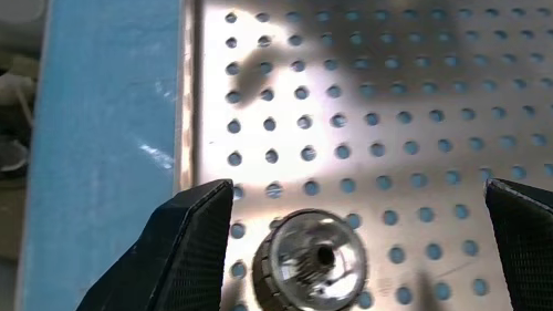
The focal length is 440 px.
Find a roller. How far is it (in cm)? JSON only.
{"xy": [309, 268], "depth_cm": 13.0}
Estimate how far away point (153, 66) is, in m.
0.182
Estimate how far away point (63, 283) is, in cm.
14.7
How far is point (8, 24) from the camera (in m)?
0.328
